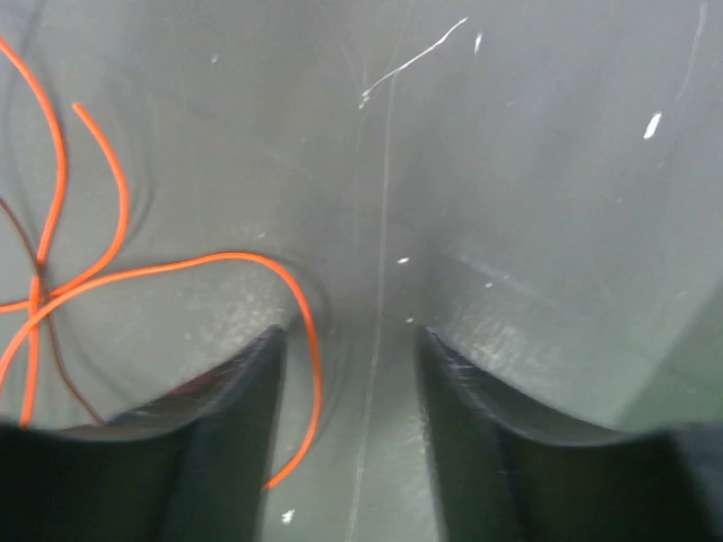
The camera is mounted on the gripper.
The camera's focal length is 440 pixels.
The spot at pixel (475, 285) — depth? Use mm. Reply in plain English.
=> Along the camera's viewing axis, the spot at pixel (475, 285) is 150 millimetres out.
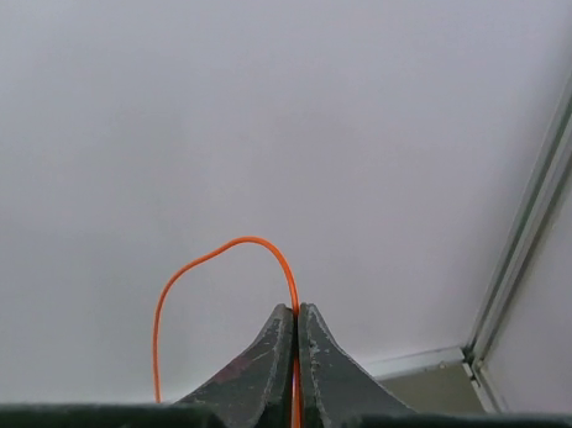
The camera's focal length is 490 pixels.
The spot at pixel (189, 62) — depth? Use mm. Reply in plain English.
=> Along the camera's viewing axis, the spot at pixel (189, 62) is 380 millimetres out.
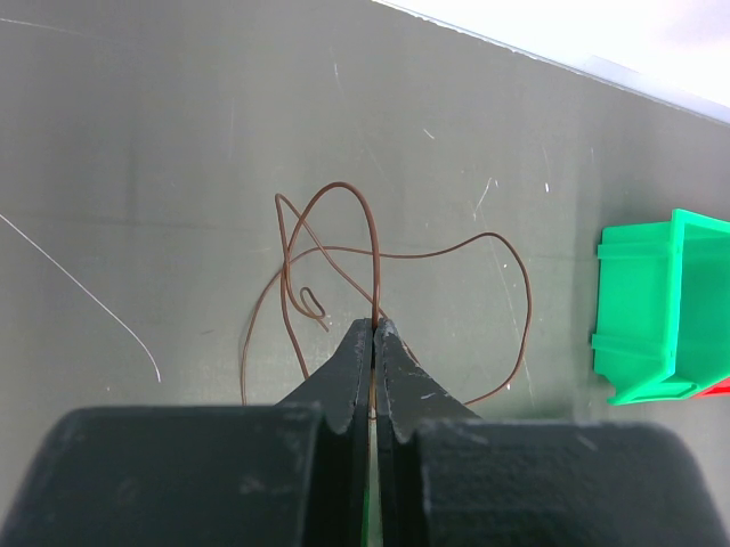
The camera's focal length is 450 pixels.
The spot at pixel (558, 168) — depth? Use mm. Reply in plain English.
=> Along the camera's viewing axis, the spot at pixel (558, 168) is 422 millimetres out.
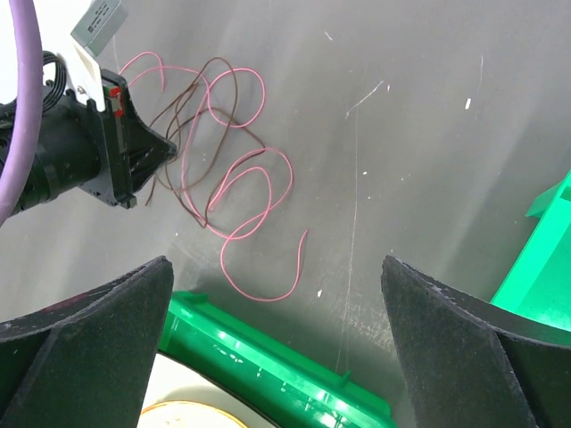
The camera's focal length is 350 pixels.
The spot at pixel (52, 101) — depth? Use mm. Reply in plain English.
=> Along the camera's viewing axis, the spot at pixel (52, 101) is 230 millimetres out.
